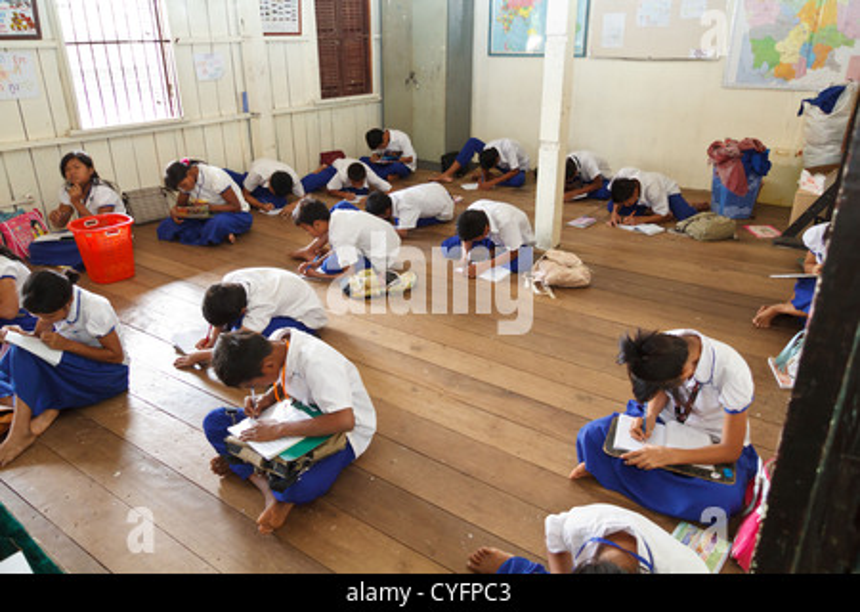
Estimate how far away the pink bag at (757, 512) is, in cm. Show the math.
Edge pixels: (770, 458), (741, 568)
Real size ≈ 35.8 cm
Apparent size = √((770 - 741)² + (568 - 458)²) = 114 px
Focal length ≈ 600 px
Distance from the camera = focal length × real size / apparent size = 600 × 35.8 / 114 = 188.4 cm
